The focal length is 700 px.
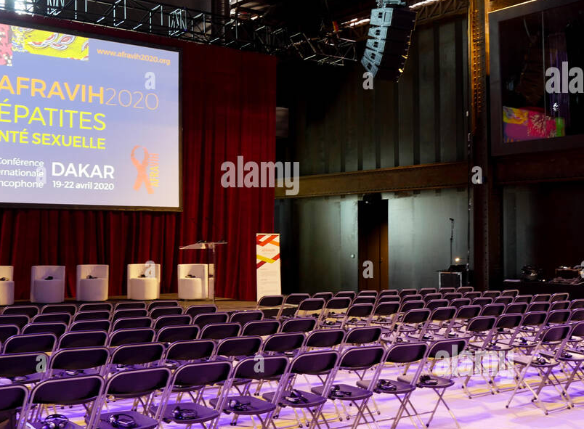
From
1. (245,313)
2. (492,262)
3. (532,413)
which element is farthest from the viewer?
(492,262)

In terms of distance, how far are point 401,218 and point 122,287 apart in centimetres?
702

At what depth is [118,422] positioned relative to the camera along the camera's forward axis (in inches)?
151

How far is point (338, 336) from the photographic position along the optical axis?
18.6 ft

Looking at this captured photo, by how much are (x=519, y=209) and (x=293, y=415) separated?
10803mm

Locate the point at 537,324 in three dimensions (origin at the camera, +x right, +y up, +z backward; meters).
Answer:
(2.57, -1.15, -7.44)

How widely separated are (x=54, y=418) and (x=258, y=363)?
4.28ft

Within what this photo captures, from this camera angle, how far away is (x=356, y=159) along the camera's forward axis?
17.8 m

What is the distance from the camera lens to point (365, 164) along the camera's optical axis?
17579 millimetres

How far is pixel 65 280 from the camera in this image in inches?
516

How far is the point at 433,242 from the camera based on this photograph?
1613cm

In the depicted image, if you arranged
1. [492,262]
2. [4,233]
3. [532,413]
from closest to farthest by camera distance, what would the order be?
[532,413] → [4,233] → [492,262]

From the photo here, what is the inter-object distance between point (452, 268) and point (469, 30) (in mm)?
5041

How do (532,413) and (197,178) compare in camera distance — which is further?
(197,178)

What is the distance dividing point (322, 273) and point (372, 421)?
1343 cm

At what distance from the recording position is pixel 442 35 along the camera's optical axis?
16022mm

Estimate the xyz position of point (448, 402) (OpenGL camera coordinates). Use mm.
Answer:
(1349, -1625, -6107)

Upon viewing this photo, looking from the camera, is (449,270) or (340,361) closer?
(340,361)

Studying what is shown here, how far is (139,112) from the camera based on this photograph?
1262 centimetres

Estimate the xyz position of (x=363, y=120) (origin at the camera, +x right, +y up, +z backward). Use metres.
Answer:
(1.80, 2.36, -17.66)

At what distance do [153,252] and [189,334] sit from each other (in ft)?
25.5

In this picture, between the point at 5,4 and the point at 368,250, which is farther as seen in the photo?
the point at 368,250

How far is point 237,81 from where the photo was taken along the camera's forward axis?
1485cm
